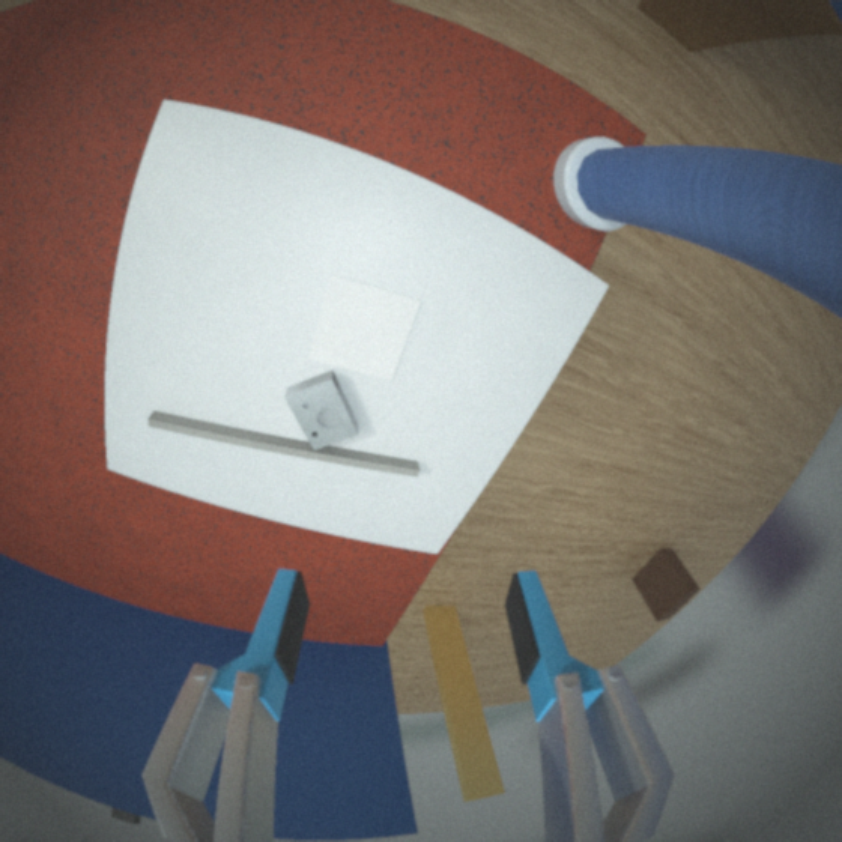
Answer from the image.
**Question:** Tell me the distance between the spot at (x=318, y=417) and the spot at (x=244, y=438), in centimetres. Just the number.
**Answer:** 8

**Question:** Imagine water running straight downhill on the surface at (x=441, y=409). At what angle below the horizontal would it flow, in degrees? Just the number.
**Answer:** 0

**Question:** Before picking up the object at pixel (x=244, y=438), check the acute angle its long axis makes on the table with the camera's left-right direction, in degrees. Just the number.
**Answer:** 19

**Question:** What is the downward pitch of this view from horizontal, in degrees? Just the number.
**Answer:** 57

